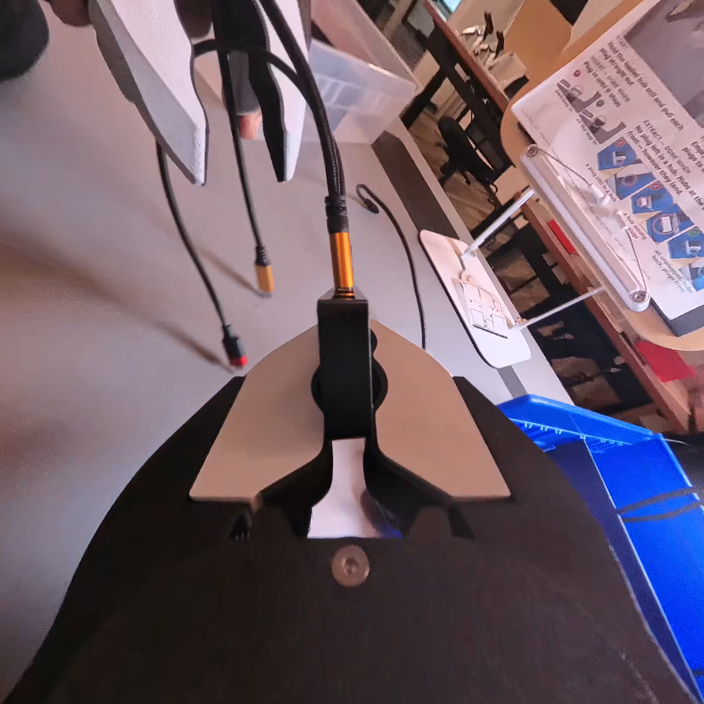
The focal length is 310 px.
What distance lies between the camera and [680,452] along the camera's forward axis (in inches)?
50.86

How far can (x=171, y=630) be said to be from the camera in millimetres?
44

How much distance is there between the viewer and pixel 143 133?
9.27 inches

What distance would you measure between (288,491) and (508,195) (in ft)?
11.524

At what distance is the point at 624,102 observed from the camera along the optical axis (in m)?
0.313

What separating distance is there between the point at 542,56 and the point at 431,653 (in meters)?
2.317

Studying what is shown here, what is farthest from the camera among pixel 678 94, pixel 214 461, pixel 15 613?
pixel 678 94

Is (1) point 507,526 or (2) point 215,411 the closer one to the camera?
(1) point 507,526

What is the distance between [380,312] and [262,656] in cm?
28.7

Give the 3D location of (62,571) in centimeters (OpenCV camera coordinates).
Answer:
(-10.8, 8.2, 11.9)

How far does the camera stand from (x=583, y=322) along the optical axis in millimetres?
1475

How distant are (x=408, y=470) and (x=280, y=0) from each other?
0.615ft

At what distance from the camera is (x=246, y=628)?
4.4 cm

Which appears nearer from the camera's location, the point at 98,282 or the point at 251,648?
the point at 251,648

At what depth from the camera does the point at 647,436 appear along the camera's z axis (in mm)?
323

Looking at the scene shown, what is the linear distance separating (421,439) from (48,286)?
7.66 inches

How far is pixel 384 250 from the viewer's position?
376 millimetres

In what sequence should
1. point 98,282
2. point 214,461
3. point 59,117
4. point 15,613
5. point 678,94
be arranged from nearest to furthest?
point 214,461
point 15,613
point 98,282
point 59,117
point 678,94

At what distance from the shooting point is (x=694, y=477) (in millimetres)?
1290

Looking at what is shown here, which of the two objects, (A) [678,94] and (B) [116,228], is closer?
(B) [116,228]

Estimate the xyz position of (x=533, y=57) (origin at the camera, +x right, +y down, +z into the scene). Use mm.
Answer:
(924, -1497, 1563)

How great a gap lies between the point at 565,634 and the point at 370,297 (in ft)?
0.947

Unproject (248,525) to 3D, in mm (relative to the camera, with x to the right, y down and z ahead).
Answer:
(-20, 34, 63)
